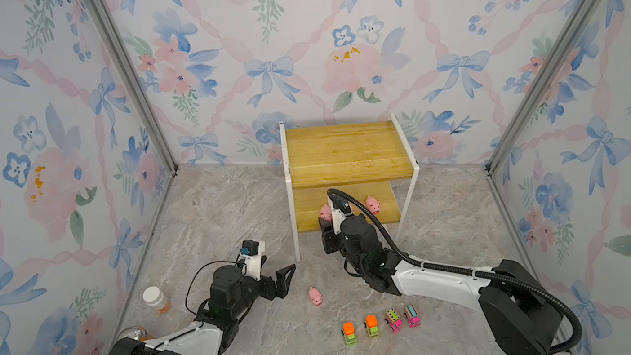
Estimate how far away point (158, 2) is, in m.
0.83
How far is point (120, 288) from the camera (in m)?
0.95
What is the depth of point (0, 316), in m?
0.58
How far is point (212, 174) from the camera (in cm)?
120.3
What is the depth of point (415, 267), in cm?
61.1
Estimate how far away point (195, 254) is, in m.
1.00
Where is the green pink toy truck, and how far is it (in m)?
(394, 321), 0.848 m
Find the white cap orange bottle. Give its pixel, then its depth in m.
(153, 296), 0.836 m
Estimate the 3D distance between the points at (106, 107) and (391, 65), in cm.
79.0
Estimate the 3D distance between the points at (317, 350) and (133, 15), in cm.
97.0
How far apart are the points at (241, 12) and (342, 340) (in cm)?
87.2
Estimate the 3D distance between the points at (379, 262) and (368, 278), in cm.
3.9
